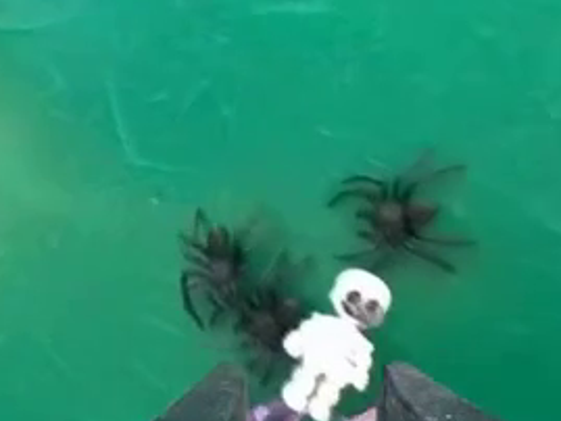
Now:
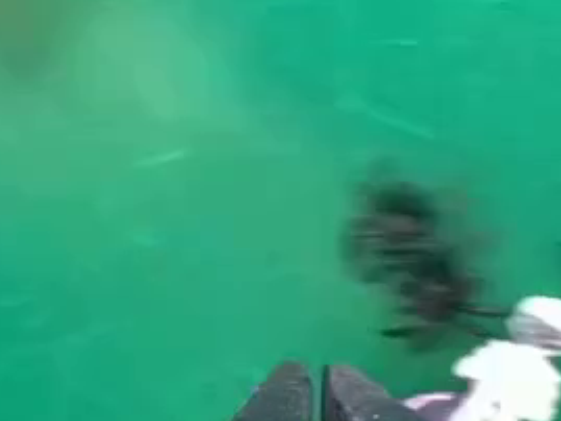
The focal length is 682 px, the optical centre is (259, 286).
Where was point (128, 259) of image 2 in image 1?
out of view
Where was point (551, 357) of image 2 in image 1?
[362, 329]
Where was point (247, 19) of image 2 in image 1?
[31, 111]
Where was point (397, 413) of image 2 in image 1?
on the gripper
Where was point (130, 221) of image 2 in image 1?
out of view
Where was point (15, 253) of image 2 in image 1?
out of view
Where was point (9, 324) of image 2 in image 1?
out of view
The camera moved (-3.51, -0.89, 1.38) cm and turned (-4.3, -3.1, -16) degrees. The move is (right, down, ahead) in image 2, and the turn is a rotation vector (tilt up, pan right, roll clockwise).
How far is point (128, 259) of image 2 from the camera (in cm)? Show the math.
Same point in image 1: out of view, so can't triangulate
Depth by eye ≈ 19.9 cm
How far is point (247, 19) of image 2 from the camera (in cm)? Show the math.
Same point in image 1: (31, 111)
Lens distortion: small
Without the rotation = (31, 111) rotated by (4.3, 3.1, 16) degrees = (130, 7)
Disparity in x = 130 - 247 = -117 px
Pixels from centre = 130 - 259 = -129 px
Depth = (focal length · move right - pixels from centre · move ahead) / disparity = (682 · (-3.51) - (-129) · 1.38) / (-117) = (-2393.82 - (-178.02)) / (-117) = -2215.8 / (-117) = 18.9 cm
